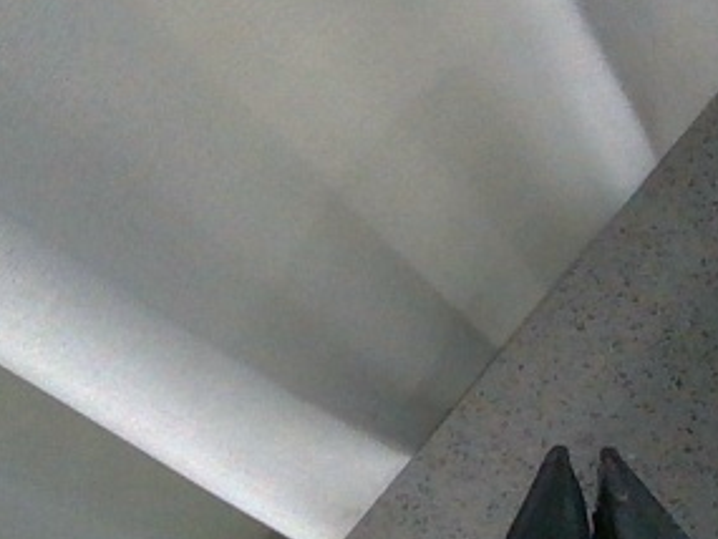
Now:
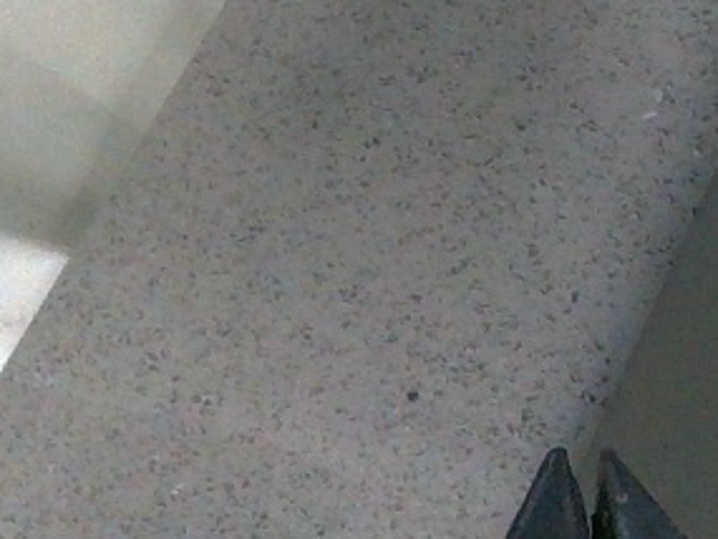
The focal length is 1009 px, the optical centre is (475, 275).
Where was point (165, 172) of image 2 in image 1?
[517, 395]
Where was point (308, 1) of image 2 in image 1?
[683, 253]
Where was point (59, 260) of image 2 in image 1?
[400, 458]
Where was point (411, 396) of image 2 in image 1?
out of view
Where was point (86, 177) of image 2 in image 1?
[437, 381]
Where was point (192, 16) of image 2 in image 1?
[560, 243]
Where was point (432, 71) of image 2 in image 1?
out of view
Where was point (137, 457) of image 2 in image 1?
out of view
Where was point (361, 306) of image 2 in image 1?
out of view
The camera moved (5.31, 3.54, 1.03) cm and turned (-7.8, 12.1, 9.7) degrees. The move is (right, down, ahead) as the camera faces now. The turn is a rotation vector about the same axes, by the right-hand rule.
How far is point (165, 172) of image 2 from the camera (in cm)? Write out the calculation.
In image 1: (517, 395)
Lens distortion: small
Without the rotation = (517, 395) rotated by (7.8, -12.1, -9.7) degrees = (312, 267)
Shift in x = 312 - 165 = 147 px
Pixels from centre = 312 - 475 = -163 px
Depth = (focal length * move right - pixels from centre * move ahead) / shift = (1009 * 5.31 - (-163) * 1.03) / 147 = (5357.79 - (-167.89)) / 147 = 5525.68 / 147 = 37.6 cm
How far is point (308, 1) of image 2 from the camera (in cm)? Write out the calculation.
In image 1: (683, 253)
Lens distortion: small
Without the rotation = (683, 253) rotated by (7.8, -12.1, -9.7) degrees = (451, 100)
Shift in x = 451 - 308 = 143 px
Pixels from centre = 451 - 475 = -24 px
Depth = (focal length * move right - pixels from centre * move ahead) / shift = (1009 * 5.31 - (-24) * 1.03) / 143 = (5357.79 - (-24.72)) / 143 = 5382.51 / 143 = 37.6 cm
